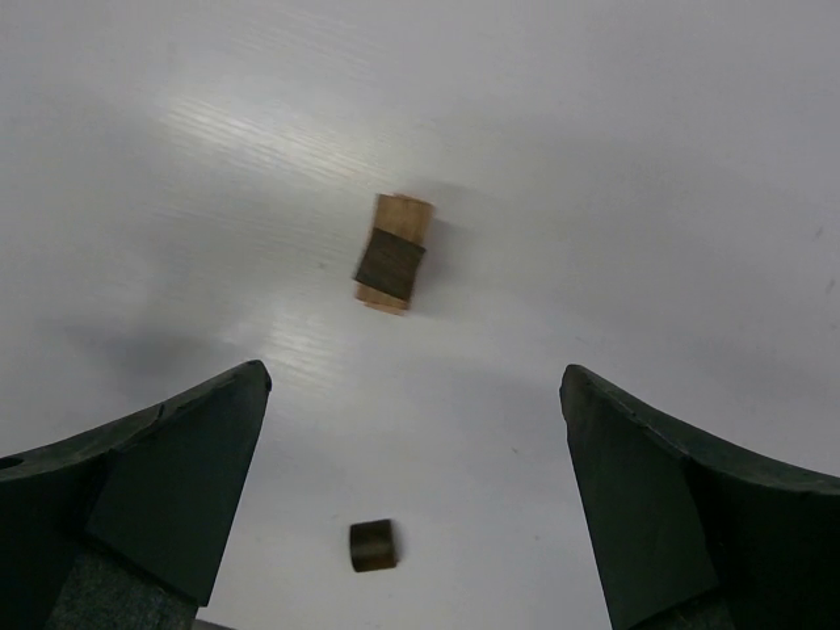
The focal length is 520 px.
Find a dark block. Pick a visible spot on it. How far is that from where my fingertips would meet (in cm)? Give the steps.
Where the fingertips would meet: at (412, 376), depth: about 14.9 cm
Dark block: at (389, 265), depth: about 26.8 cm
Forward = object depth - fingertip depth = 26.8 - 14.9 = 11.9 cm
Right of the fingertips: about -1.6 cm
Down from the fingertips: about -4.3 cm
Straight-line distance = sqrt(forward^2 + right^2 + down^2) = sqrt(11.9^2 + (-1.6)^2 + (-4.3)^2) = 12.8 cm
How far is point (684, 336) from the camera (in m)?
0.350
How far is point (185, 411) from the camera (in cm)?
10.5
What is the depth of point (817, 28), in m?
0.322
